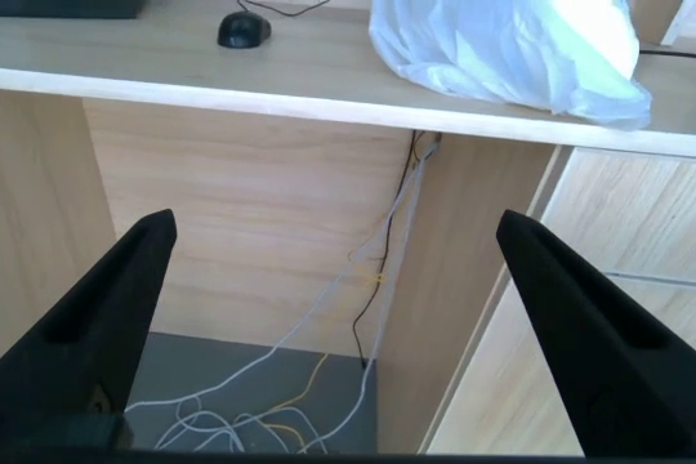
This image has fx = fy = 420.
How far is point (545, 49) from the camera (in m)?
0.32
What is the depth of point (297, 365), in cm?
117.6
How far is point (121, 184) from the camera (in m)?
0.97
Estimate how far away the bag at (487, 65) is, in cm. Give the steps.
Real span ≈ 19.9 cm
Opposite edges: (387, 65), (636, 65)
Span in the image = 636 - 387 = 249 px
Depth = focal length * real span / span in the image = 420 * 19.9 / 249 = 33.6 cm
